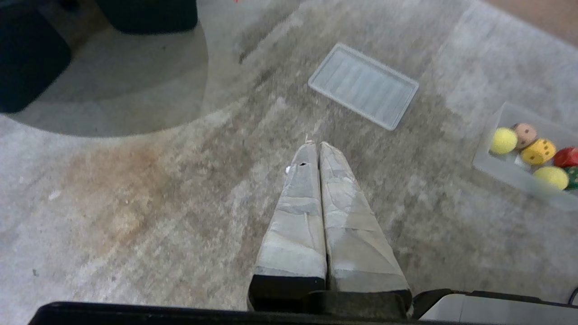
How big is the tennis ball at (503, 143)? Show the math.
Real size ≈ 6.6 cm
Endpoints: (501, 154), (508, 128)
Size in the image = √((508 - 501)² + (154 - 128)²) = 27 px
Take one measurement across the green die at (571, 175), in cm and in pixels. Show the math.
Real size ≈ 5.2 cm
Endpoints: (571, 167), (571, 189)
Size in the image = 189 - 167 = 22 px
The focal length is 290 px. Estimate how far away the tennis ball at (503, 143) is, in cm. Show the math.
Depth = focal length × real size / size in the image = 290 × 6.6 / 27 = 70.9 cm
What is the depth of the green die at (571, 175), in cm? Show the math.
Depth = focal length × real size / size in the image = 290 × 5.2 / 22 = 68.5 cm
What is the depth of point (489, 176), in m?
0.73
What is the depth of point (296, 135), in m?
0.75
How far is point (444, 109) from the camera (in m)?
0.80
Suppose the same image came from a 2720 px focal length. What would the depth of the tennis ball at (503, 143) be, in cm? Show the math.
Depth = focal length × real size / size in the image = 2720 × 6.6 / 27 = 664.9 cm
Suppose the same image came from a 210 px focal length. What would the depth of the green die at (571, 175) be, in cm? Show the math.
Depth = focal length × real size / size in the image = 210 × 5.2 / 22 = 49.6 cm
